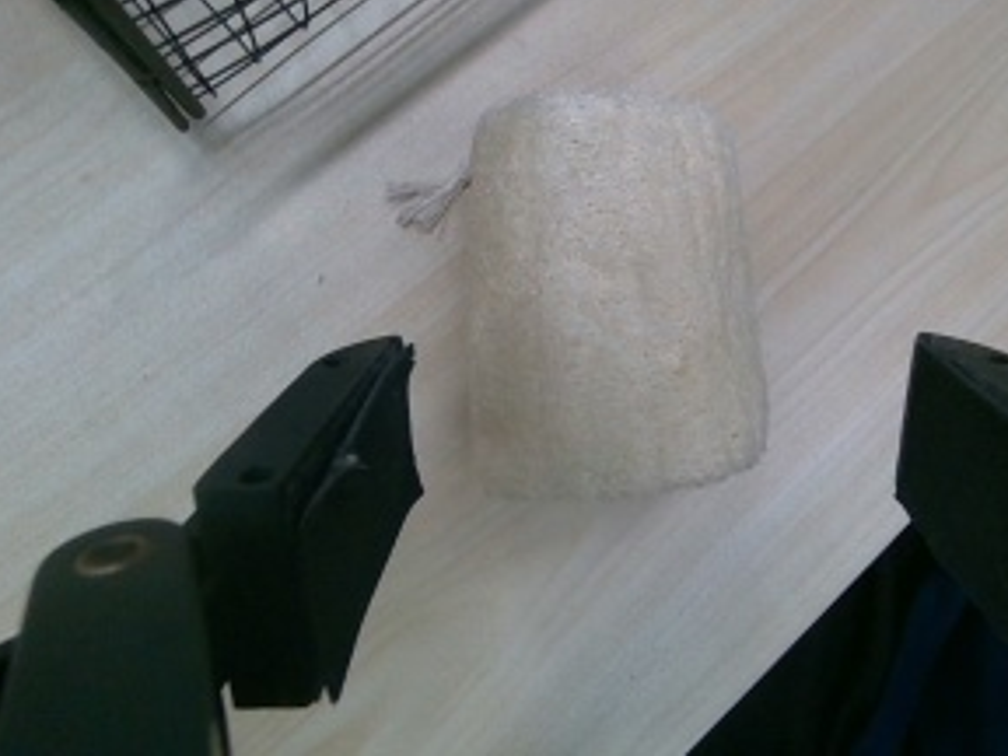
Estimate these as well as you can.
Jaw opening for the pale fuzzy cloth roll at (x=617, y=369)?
approximately 2.2 inches
